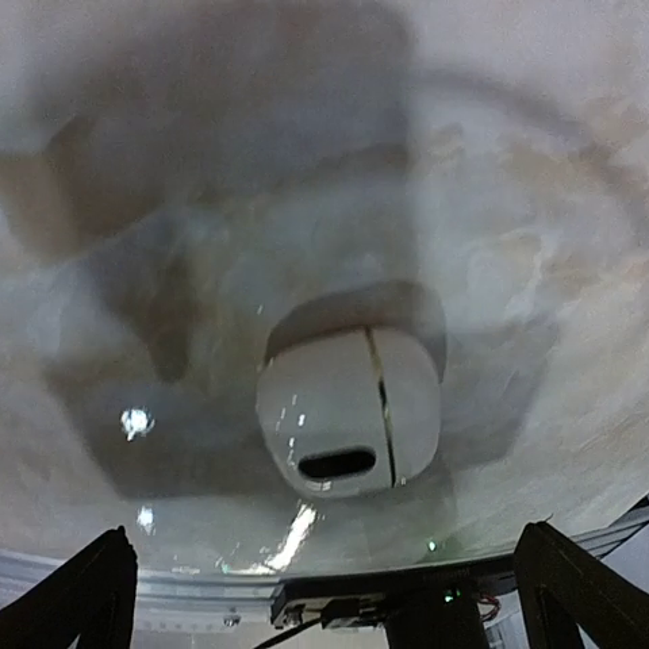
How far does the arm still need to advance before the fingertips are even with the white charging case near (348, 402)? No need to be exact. 2 centimetres
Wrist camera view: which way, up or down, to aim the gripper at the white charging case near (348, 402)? Up
